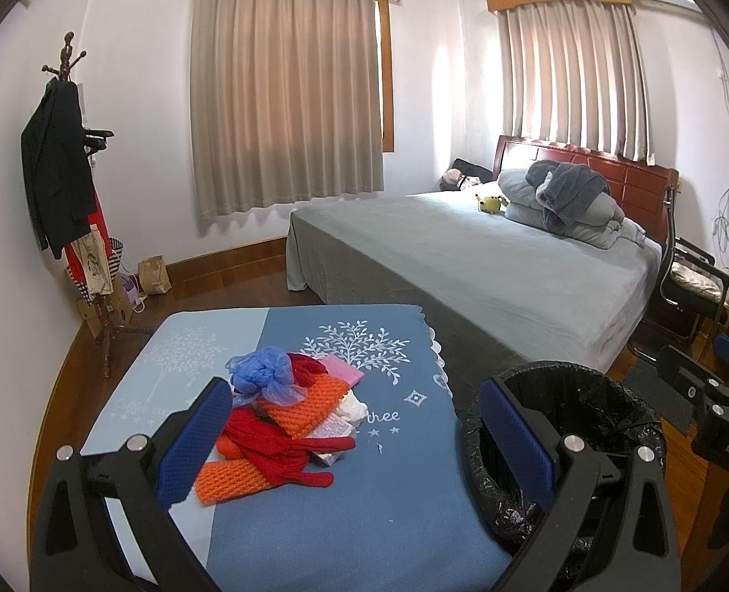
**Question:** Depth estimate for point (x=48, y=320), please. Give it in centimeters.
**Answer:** 112.2 cm

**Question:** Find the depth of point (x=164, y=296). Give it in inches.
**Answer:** 73.7 in

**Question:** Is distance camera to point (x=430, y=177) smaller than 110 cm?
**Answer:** no

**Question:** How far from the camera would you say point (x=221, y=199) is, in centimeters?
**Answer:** 190.9 cm

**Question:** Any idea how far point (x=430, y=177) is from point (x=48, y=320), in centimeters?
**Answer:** 266.3 cm

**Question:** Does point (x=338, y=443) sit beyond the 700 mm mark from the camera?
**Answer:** no

